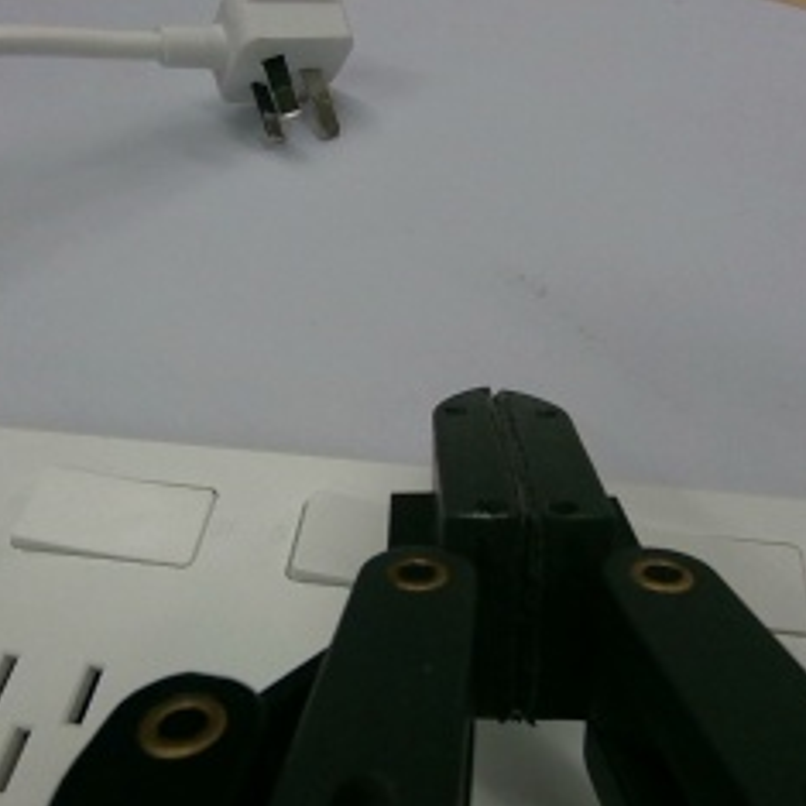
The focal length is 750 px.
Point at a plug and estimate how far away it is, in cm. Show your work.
Location: (289, 39)
Endpoints: (214, 70), (337, 70)
Size in the image = 337 - 214 = 123 px
Actual size: about 3.5 cm
Distance from the camera = focal length * actual size / size in the image = 750 * 3.5 / 123 = 21.3 cm
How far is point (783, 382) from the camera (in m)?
0.156
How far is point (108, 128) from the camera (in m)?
0.233
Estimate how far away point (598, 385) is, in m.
0.158
